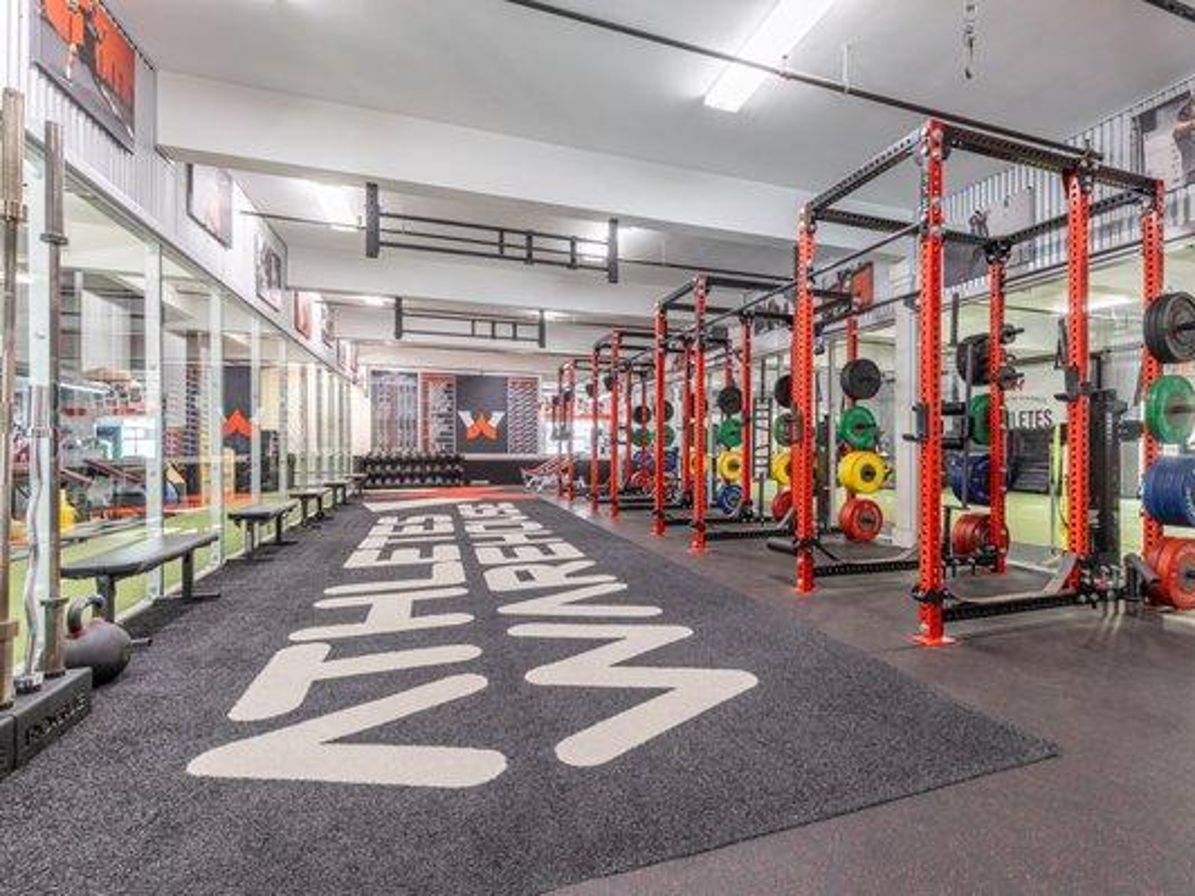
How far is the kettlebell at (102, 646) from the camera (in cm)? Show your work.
Edge pixels: (97, 594), (97, 686)
Actual size ≈ 37.5 cm
Size in the image = 686 - 594 = 92 px
Focal length ≈ 640 px
Depth = focal length × actual size / size in the image = 640 × 37.5 / 92 = 260.9 cm
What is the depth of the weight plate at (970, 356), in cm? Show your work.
Edge pixels: (972, 335), (972, 386)
Actual size ≈ 34.1 cm
Size in the image = 386 - 335 = 51 px
Depth = focal length × actual size / size in the image = 640 × 34.1 / 51 = 427.9 cm
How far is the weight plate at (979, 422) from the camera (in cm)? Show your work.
Edge pixels: (981, 393), (979, 445)
Actual size ≈ 35.6 cm
Size in the image = √((981 - 979)² + (445 - 393)²) = 52 px
Depth = focal length × actual size / size in the image = 640 × 35.6 / 52 = 438.2 cm
